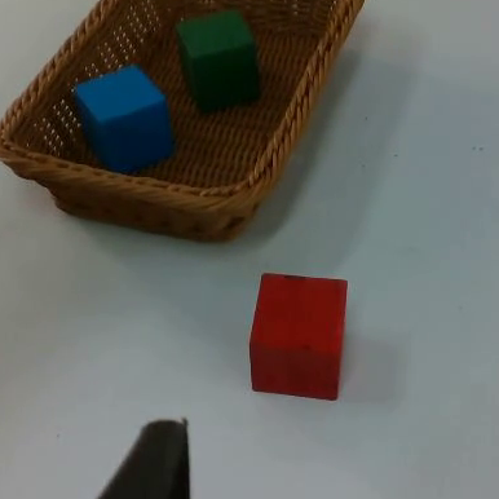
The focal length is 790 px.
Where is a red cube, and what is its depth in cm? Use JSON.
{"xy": [300, 334], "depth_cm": 42.1}
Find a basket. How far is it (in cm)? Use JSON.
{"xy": [144, 203], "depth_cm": 50.3}
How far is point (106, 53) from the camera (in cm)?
61.7
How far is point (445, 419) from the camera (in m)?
0.435
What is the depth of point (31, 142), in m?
0.547
